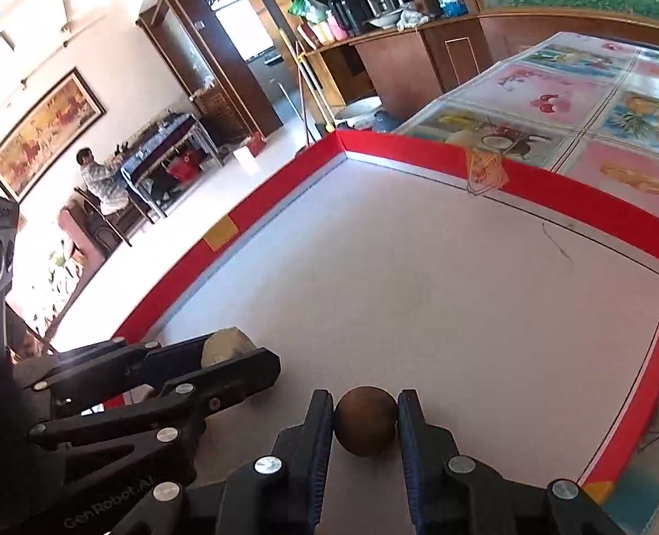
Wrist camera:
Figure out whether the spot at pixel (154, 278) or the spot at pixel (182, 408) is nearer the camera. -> Looks like the spot at pixel (182, 408).
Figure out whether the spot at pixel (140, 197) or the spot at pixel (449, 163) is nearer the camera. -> Looks like the spot at pixel (449, 163).
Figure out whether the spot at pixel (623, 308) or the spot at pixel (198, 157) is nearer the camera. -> Looks like the spot at pixel (623, 308).
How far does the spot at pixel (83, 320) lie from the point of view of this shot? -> Looks like 2.7 metres.
